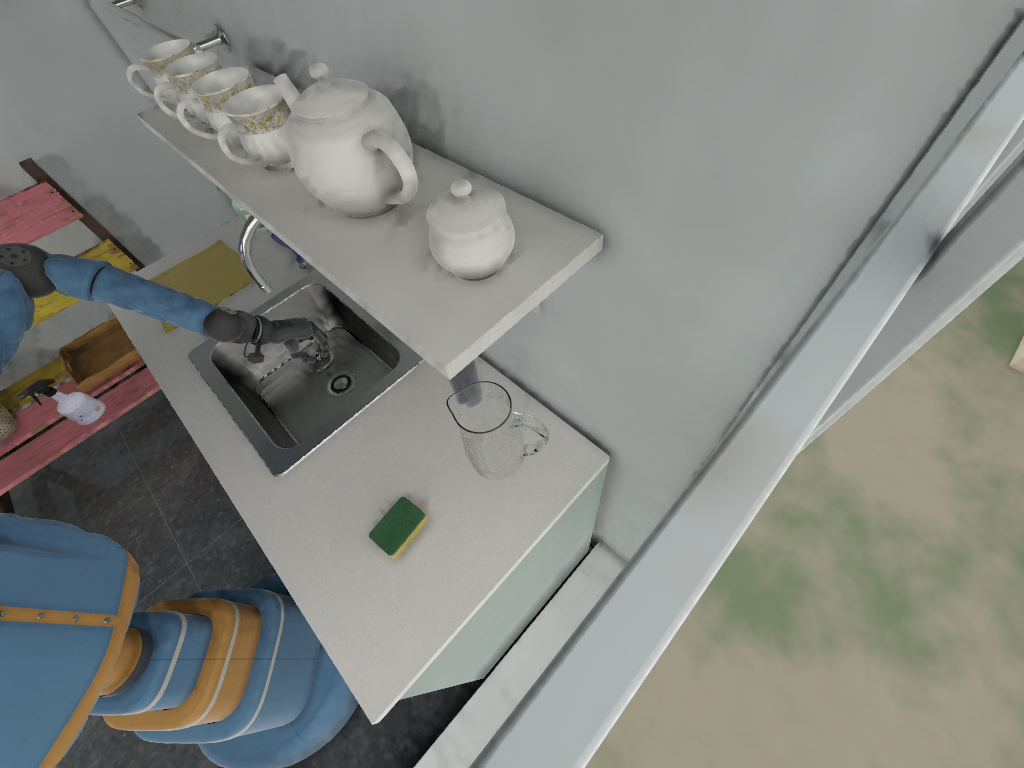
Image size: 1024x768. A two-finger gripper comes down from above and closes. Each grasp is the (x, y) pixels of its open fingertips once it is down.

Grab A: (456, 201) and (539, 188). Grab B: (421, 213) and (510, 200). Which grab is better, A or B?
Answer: B

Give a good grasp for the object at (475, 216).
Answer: [[421, 226], [512, 207]]

